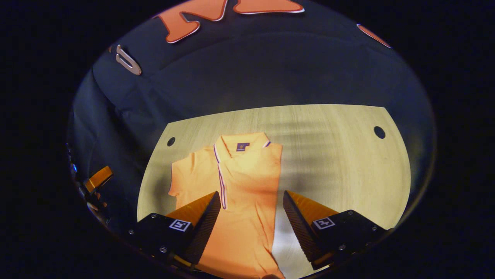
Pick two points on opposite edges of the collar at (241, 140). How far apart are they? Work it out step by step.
Physical size ≈ 17.0 cm
Edges: (213, 151), (264, 133)
Size in pixels = √((264 − 213)² + (151 − 133)²) = 54 px
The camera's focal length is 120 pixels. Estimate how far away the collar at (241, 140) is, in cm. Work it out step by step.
Distance = focal length × physical size ÷ size in pixels = 120 × 17.0 ÷ 54 = 37.8 cm
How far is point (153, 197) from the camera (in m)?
0.35
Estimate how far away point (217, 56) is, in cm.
24.3
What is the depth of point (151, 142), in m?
0.66
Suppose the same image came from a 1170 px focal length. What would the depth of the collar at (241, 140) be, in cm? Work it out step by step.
Distance = focal length × physical size ÷ size in pixels = 1170 × 17.0 ÷ 54 = 368.3 cm
